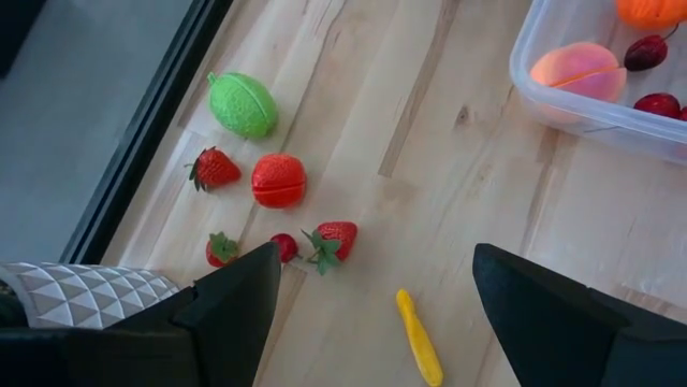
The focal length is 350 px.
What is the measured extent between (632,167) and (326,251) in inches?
8.68

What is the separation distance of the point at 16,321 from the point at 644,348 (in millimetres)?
263

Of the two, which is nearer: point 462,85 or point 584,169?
point 584,169

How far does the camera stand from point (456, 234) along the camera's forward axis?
0.258 m

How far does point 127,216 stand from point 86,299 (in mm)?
145

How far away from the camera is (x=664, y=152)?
0.755 ft

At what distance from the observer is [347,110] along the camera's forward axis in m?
0.307

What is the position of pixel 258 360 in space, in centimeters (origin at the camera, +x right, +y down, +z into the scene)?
(-2.3, 4.2, 8.9)

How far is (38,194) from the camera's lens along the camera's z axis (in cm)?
161.9

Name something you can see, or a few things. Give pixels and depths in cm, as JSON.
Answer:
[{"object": "red ball", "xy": [278, 180], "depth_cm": 26.7}]

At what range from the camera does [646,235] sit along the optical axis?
0.738 feet

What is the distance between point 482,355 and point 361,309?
0.089m

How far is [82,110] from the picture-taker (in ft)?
5.477

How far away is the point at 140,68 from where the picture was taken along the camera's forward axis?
5.330 feet

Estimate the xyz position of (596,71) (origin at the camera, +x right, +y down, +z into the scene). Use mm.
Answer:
(155, -78, 213)

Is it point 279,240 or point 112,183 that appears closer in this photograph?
point 279,240

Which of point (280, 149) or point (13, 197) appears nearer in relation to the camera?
point (280, 149)

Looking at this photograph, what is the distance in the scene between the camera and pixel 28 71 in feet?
6.057
